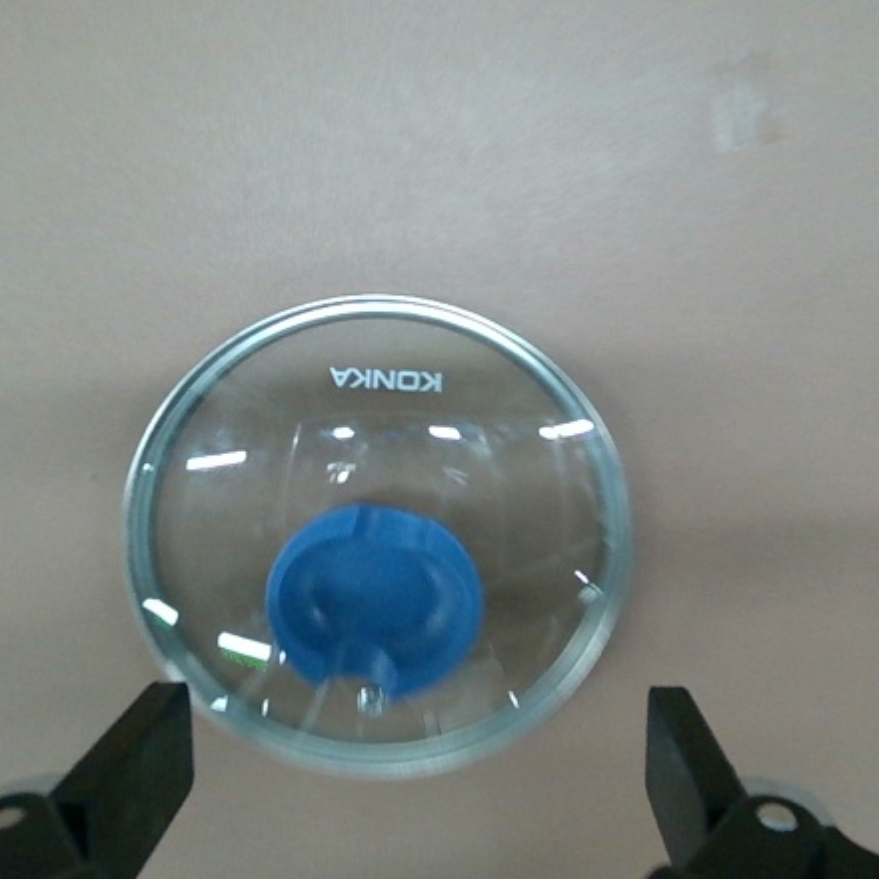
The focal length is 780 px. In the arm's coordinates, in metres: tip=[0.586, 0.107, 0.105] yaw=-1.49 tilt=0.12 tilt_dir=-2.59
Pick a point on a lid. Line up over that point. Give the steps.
Lid: at (378, 514)
Where the gripper would land: (425, 539)
Gap right in the picture ≈ -0.015 m
Gap up in the picture ≈ 0.007 m
Picture right, in the arm's axes = (cos(yaw), sin(yaw)) = (cos(-1.49), sin(-1.49)) = (0.081, -0.997)
Picture up, in the arm's axes = (-sin(yaw), cos(yaw)) = (0.997, 0.081)
Move = gap right * picture right + gap up * picture up = -0.015 * (0.081, -0.997) + 0.007 * (0.997, 0.081) = (0.006, 0.016) m
Target = tip + move = (0.586, 0.107) + (0.006, 0.016) = (0.592, 0.123) m
Distance to move = sqrt(0.006^2 + 0.016^2) = 0.017 m
Lined up to begin with (within 0.02 m)? 0.017 < 0.02, so yes
